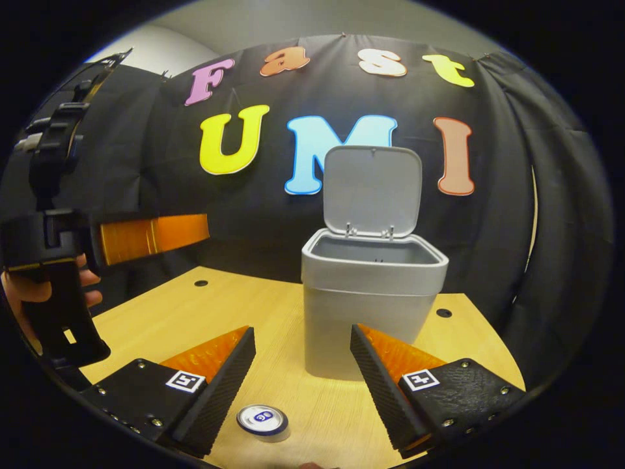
- What distance separates the point at (410,220) from the camera?
- about 385 mm
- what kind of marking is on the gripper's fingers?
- black and white square tags
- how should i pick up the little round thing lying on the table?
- grip it gently by its sides with the two jaws, since it's low and flat.
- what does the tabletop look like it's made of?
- light wood or wood-look laminate
- Out of the garbage bin at (374,306) and the desktop at (196,312), which one is the farther away?
- the desktop
- Say whether the point at (387,367) sits closer to the lens than the point at (228,109) does. (yes/no)
- yes
